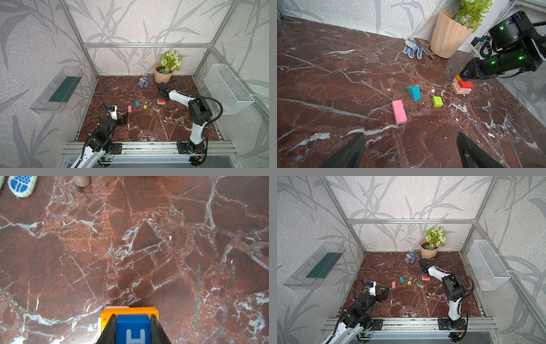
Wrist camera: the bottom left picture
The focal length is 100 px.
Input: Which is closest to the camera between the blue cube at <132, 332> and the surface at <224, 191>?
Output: blue cube at <132, 332>
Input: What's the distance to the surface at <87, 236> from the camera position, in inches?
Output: 5.8
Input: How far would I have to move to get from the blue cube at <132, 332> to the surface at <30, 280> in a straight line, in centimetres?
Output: 15.5
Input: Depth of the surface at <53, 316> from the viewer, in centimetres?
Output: 13.4
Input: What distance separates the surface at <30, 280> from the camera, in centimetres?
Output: 13.5
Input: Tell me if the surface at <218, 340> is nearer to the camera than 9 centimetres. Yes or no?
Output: no
